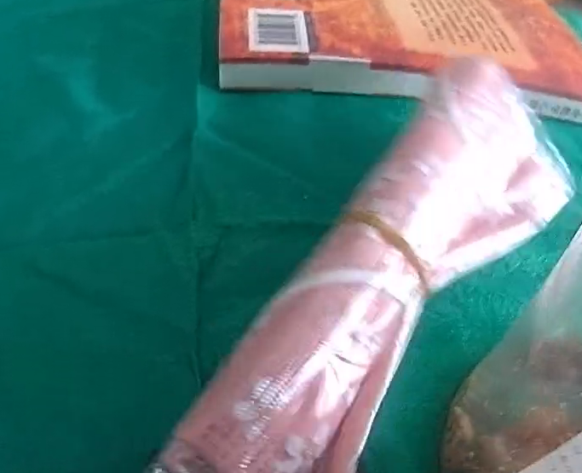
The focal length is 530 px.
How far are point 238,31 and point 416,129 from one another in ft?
0.353

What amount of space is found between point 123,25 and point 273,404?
0.240m

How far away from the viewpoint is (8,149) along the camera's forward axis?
0.194 metres

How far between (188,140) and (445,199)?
0.105 m

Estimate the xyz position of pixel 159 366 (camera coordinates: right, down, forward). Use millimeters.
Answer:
(-36, 35, 138)

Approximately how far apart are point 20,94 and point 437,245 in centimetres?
19.9

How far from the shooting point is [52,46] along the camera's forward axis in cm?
25.1

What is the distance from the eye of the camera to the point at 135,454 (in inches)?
4.76

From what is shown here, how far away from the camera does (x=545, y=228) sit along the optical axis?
189mm

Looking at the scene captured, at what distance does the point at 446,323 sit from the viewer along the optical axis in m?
0.156

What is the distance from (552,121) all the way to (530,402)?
0.194 m

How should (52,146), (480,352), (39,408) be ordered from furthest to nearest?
(52,146)
(480,352)
(39,408)

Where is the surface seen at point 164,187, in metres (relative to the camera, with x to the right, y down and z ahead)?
(-0.044, -0.018, 0.183)

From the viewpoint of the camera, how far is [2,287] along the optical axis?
15.0cm

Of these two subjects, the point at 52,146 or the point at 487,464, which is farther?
the point at 52,146

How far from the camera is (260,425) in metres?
0.098

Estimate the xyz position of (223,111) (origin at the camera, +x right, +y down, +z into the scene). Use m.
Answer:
(-0.027, -0.053, 0.215)

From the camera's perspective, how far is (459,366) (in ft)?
0.480

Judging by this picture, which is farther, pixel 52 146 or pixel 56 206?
pixel 52 146

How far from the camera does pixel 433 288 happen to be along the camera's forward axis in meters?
0.133

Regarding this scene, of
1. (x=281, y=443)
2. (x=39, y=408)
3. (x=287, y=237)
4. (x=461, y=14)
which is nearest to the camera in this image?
(x=281, y=443)

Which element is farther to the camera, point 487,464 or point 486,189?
point 486,189

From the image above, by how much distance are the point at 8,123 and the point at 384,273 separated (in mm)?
179
